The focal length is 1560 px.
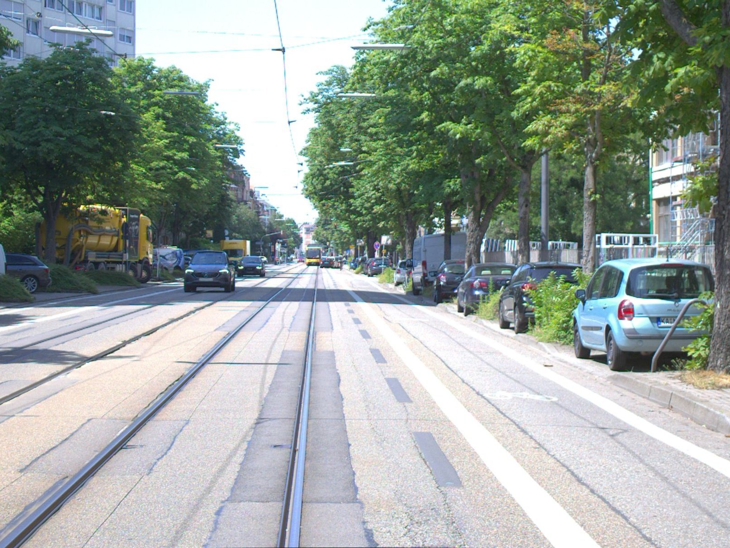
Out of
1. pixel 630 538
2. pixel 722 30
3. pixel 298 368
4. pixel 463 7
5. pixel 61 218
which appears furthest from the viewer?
pixel 61 218

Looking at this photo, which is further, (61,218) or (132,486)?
(61,218)

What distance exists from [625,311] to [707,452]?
29.5 ft

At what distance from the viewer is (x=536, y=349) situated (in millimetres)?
27040

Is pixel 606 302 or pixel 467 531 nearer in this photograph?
pixel 467 531

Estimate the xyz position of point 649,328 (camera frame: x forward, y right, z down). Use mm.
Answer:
(21766, 3942, 750)

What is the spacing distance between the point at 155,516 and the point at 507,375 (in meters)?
12.3

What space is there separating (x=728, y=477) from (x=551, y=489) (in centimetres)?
179

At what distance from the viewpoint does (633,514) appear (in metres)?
9.61

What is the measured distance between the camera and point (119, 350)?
24.3 m

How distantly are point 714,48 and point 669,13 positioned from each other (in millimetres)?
1037

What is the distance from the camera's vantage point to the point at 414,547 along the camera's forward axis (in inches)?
328

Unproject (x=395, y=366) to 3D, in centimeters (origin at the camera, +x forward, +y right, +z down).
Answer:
(2147, 43, 126)

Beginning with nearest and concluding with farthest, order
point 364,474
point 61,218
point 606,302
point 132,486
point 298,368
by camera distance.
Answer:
point 132,486, point 364,474, point 298,368, point 606,302, point 61,218

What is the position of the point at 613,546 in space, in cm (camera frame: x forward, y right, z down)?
(835, 132, 144)

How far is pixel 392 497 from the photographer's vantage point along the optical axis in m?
9.95

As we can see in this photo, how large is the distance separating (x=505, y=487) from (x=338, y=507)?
140 centimetres

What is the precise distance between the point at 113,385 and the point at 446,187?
40.5m

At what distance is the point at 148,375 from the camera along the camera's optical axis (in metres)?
19.1

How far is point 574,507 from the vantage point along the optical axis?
32.3 ft

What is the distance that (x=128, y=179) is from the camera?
74.4 metres

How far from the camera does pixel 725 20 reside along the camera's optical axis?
18101 mm

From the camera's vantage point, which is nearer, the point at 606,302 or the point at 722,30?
the point at 722,30
